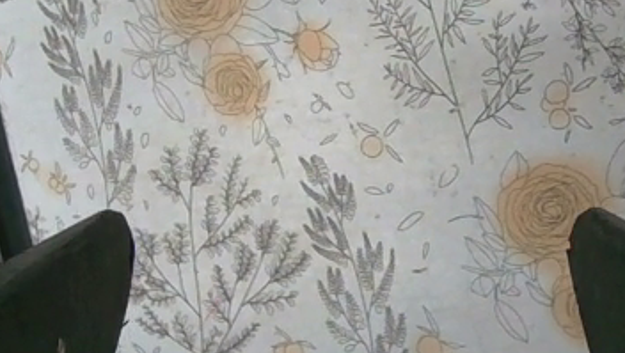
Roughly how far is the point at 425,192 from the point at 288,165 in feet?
0.19

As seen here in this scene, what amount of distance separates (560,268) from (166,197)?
172mm

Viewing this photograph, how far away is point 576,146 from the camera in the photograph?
0.976ft

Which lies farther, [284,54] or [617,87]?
[284,54]

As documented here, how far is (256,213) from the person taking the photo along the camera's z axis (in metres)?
0.34

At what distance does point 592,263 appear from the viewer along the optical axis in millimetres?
134

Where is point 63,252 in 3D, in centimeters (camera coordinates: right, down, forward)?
(-3.8, 1.1, 12.0)

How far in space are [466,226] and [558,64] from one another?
7.5 cm

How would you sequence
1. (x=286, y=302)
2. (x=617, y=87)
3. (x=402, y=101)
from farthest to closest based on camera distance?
(x=286, y=302), (x=402, y=101), (x=617, y=87)

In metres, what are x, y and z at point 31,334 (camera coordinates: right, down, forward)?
(-0.038, 0.021, 0.107)

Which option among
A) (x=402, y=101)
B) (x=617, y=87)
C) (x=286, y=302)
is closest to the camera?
(x=617, y=87)

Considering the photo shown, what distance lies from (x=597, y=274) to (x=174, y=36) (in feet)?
0.79

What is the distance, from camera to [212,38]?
32.7cm

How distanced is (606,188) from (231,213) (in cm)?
15.7

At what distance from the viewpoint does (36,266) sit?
0.368 ft

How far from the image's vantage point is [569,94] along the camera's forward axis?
29.5cm

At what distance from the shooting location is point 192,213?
344 millimetres

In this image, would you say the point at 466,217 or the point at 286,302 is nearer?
the point at 466,217

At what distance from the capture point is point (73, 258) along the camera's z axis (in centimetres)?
12.2

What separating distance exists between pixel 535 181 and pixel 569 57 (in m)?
0.05

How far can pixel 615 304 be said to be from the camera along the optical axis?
123 millimetres

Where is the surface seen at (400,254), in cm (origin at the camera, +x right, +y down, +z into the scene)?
(3.7, 3.2, 32.4)

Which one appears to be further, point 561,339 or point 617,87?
point 561,339
